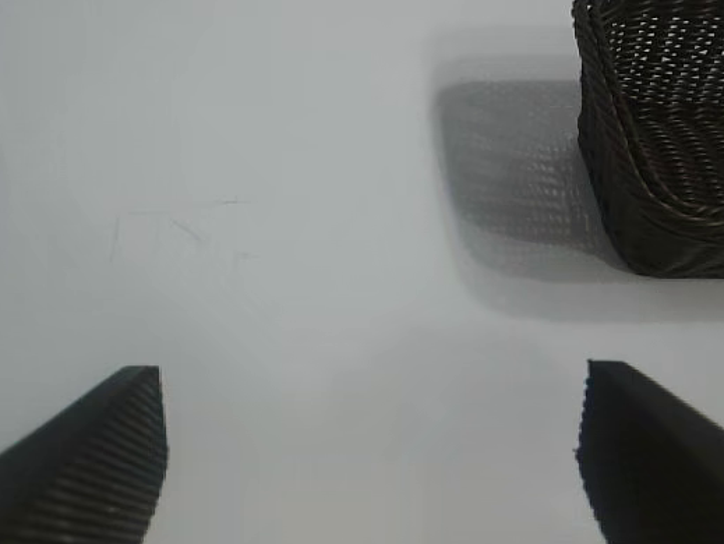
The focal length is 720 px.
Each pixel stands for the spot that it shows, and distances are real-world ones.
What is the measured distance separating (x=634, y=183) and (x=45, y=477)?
0.341m

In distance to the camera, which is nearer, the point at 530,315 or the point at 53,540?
the point at 53,540

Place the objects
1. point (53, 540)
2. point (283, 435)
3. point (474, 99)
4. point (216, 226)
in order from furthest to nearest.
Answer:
point (474, 99) → point (216, 226) → point (283, 435) → point (53, 540)

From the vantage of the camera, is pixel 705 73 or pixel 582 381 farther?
pixel 705 73

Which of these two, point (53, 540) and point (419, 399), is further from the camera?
point (419, 399)

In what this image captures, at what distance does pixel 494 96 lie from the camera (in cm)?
53.2

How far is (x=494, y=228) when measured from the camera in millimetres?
457

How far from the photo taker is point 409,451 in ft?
1.210

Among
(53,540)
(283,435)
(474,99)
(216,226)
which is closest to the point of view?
(53,540)

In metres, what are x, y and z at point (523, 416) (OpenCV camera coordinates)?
(0.085, 0.076, 0.382)

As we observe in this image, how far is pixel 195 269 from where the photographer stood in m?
0.431

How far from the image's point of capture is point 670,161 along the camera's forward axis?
1.576 ft

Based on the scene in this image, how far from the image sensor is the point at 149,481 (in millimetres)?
116

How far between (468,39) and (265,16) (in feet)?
0.540

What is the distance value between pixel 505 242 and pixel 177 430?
0.732 feet

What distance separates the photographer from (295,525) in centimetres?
34.6

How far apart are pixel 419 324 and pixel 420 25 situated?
28.5 cm

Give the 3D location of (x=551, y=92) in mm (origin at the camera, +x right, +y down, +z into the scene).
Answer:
(144, -136, 538)

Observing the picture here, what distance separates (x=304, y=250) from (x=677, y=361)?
0.225 meters

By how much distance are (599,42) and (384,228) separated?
0.168 m

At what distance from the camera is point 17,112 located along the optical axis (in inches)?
19.88

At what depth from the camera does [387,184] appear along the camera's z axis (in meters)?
0.477

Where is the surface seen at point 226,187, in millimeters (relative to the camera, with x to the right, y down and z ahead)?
(-88, -55, 470)
